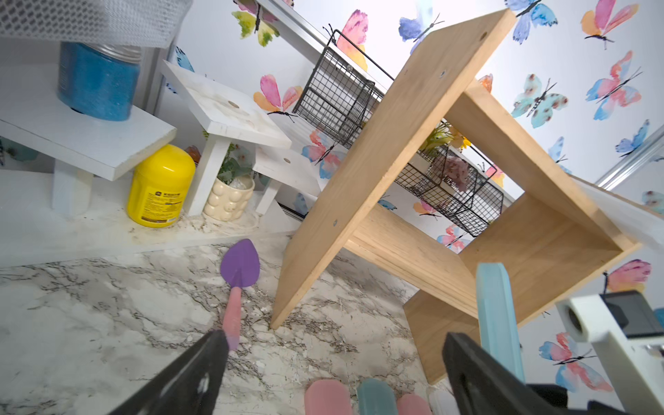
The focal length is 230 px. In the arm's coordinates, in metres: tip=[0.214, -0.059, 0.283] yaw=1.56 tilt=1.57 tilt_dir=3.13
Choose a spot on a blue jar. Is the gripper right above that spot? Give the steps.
Blue jar: at (100, 70)
Where the gripper would land: below the image
Offset right in the image ≈ -0.269 m
Offset up in the image ≈ 0.228 m
Image right, in the arm's axes = (cos(yaw), sin(yaw)) = (cos(1.56), sin(1.56)) = (0.011, 1.000)
Image up, in the arm's axes = (-sin(yaw), cos(yaw)) = (-1.000, 0.011)
Move = offset right × image right + offset up × image up = -0.269 × (0.011, 1.000) + 0.228 × (-1.000, 0.011) = (-0.231, -0.266) m
New position = tip + move = (0.214, -0.059) + (-0.231, -0.266) = (-0.017, -0.325) m
Length of the move = √((-0.231)² + (-0.266)²) = 0.352 m
Lined up (within 0.02 m)? 0.352 ≥ 0.02, so no
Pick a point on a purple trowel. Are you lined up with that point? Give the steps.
Purple trowel: at (240, 265)
Where the gripper would land: below the image
Offset right in the image ≈ -0.039 m
Offset up in the image ≈ 0.286 m
Image right, in the arm's axes = (cos(yaw), sin(yaw)) = (cos(1.56), sin(1.56)) = (0.011, 1.000)
Image up, in the arm's axes = (-sin(yaw), cos(yaw)) = (-1.000, 0.011)
Move = offset right × image right + offset up × image up = -0.039 × (0.011, 1.000) + 0.286 × (-1.000, 0.011) = (-0.286, -0.036) m
New position = tip + move = (0.214, -0.059) + (-0.286, -0.036) = (-0.072, -0.095) m
Length of the move = √((-0.286)² + (-0.036)²) = 0.288 m
Lined up (within 0.02 m)? 0.288 ≥ 0.02, so no
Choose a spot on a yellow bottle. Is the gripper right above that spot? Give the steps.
Yellow bottle: at (164, 173)
Where the gripper would land: below the image
Offset right in the image ≈ -0.195 m
Offset up in the image ≈ 0.261 m
Image right, in the arm's axes = (cos(yaw), sin(yaw)) = (cos(1.56), sin(1.56)) = (0.011, 1.000)
Image up, in the arm's axes = (-sin(yaw), cos(yaw)) = (-1.000, 0.011)
Move = offset right × image right + offset up × image up = -0.195 × (0.011, 1.000) + 0.261 × (-1.000, 0.011) = (-0.263, -0.192) m
New position = tip + move = (0.214, -0.059) + (-0.263, -0.192) = (-0.049, -0.251) m
Length of the move = √((-0.263)² + (-0.192)²) = 0.326 m
Lined up (within 0.02 m)? 0.326 ≥ 0.02, so no
